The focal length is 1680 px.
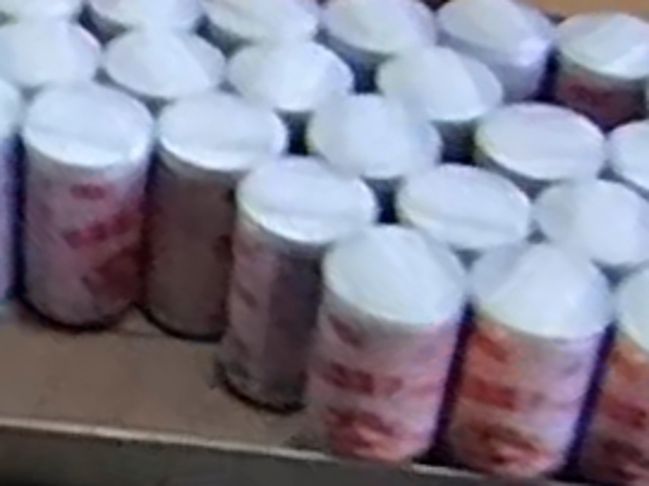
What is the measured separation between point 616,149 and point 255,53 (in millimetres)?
194

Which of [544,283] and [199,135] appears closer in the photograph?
[544,283]

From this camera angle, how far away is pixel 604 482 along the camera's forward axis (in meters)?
0.777

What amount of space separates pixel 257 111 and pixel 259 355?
0.409 feet

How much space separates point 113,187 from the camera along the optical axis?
0.803 metres

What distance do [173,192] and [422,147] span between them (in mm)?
123

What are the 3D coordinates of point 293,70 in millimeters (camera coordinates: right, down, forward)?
(-16, -89, 870)

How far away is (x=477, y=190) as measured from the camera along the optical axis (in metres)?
0.800

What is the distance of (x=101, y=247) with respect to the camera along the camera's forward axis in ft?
2.707

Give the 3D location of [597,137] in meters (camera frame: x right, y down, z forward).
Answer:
(0.131, -0.051, 0.824)

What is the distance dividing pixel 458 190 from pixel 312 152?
0.074m

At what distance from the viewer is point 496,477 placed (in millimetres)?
776

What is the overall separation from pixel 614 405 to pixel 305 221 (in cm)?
15.8

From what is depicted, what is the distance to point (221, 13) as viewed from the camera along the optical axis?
900 millimetres

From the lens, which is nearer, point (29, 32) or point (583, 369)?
point (583, 369)

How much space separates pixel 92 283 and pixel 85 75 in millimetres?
106

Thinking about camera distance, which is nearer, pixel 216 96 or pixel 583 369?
pixel 583 369

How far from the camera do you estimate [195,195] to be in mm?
822

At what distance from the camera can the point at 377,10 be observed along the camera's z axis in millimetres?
903

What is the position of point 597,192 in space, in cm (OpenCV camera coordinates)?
(12.7, -2.3, 79.6)

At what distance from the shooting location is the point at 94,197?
80.5 centimetres
